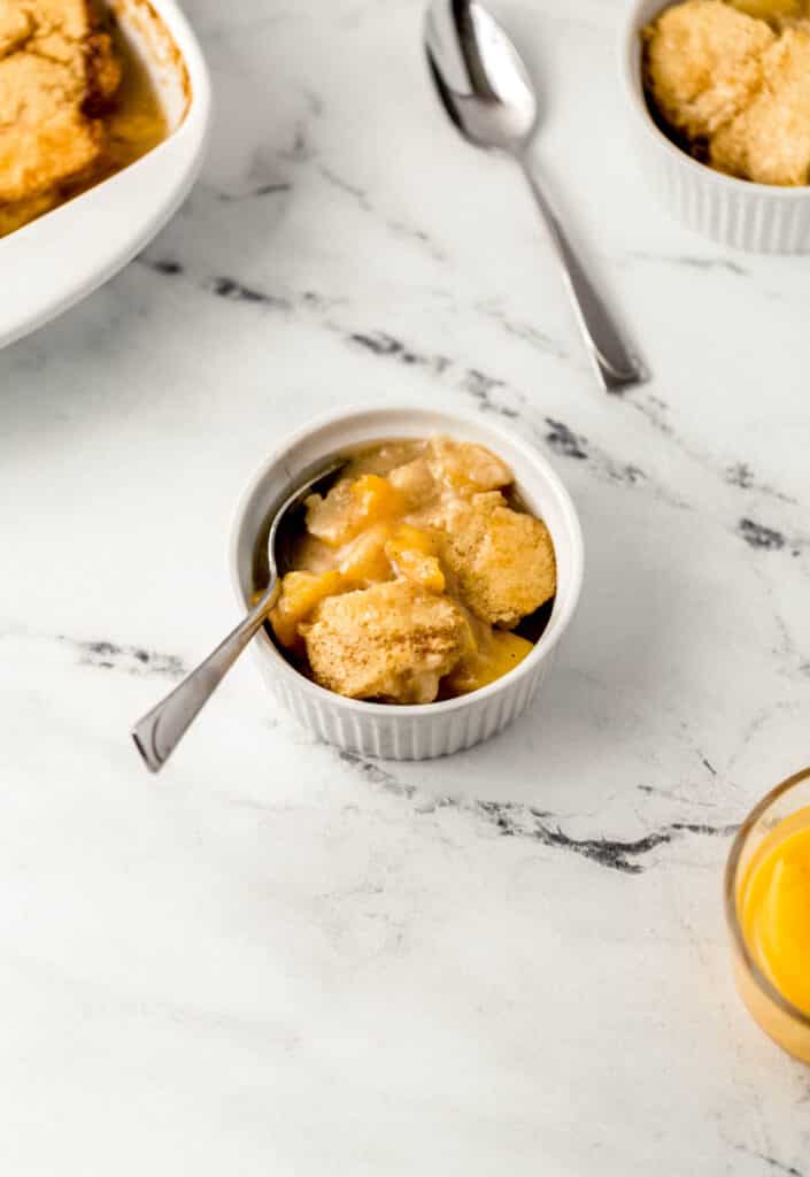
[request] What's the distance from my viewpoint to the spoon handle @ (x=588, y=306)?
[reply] ~78.6 centimeters
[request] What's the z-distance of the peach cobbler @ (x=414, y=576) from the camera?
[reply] ~68.8 centimeters
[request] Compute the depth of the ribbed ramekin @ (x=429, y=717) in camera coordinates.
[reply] ~68.0 centimeters
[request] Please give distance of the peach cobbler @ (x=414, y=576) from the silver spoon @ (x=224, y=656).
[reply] ~5.6 centimeters
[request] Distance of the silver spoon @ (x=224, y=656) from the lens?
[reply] ~67.7 centimeters
